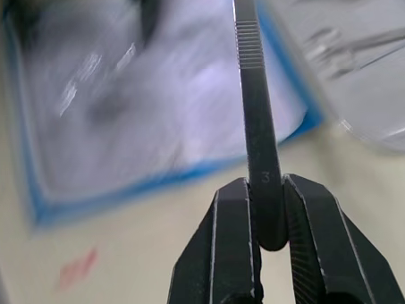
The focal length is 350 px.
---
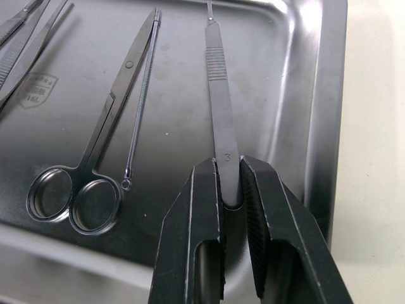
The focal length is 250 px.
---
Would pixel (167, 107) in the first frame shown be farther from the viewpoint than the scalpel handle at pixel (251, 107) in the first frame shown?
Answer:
Yes.
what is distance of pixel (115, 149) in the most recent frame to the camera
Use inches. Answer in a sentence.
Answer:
The distance between the lens and pixel (115, 149) in the most recent frame is 4.7 in.
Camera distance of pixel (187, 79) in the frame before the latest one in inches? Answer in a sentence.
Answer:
From the lens, pixel (187, 79) in the frame before the latest one is about 9.9 in away.
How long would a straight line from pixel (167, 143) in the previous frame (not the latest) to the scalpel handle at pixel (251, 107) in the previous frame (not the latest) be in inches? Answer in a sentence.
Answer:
The direct distance between pixel (167, 143) in the previous frame (not the latest) and the scalpel handle at pixel (251, 107) in the previous frame (not the latest) works out to 5.0 in.
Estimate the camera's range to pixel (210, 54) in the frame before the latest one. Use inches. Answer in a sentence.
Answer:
The depth of pixel (210, 54) in the frame before the latest one is 10.2 in.
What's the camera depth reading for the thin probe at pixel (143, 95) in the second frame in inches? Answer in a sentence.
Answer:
Along the camera's viewing axis, the thin probe at pixel (143, 95) in the second frame is 5.1 in out.
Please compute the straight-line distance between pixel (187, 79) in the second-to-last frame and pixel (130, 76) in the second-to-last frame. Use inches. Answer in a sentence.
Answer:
From pixel (187, 79) in the second-to-last frame to pixel (130, 76) in the second-to-last frame it is 1.5 in.
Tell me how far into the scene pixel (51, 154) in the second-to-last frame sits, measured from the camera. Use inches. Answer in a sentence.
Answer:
The camera is separated from pixel (51, 154) in the second-to-last frame by 8.6 in.
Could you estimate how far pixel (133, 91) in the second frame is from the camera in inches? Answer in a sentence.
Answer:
Relative to the camera, pixel (133, 91) in the second frame sits at a depth of 5.2 in.
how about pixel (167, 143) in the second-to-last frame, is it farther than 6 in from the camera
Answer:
Yes.
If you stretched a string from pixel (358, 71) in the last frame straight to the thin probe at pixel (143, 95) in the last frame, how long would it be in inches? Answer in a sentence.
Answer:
Measured in 3D, the distance from pixel (358, 71) in the last frame to the thin probe at pixel (143, 95) in the last frame is 4.9 in.
